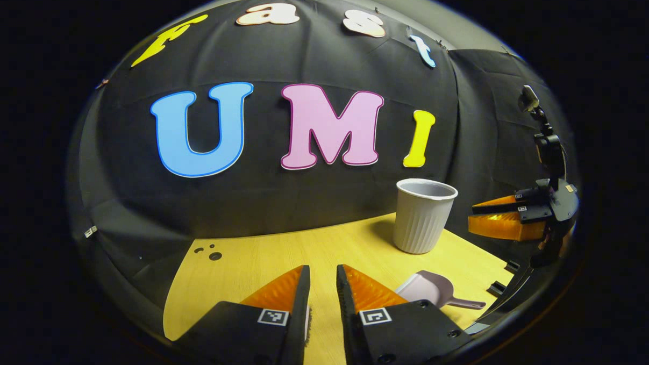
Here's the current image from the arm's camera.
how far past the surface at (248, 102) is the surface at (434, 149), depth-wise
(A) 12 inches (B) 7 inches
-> (A) 12 inches
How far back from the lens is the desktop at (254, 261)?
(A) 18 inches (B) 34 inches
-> (A) 18 inches
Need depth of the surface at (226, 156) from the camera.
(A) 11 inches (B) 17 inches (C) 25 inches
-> (B) 17 inches
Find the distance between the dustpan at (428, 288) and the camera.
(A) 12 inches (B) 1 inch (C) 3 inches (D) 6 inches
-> (A) 12 inches
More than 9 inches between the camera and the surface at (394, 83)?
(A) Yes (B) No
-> (A) Yes
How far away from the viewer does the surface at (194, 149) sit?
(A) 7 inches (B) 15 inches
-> (B) 15 inches
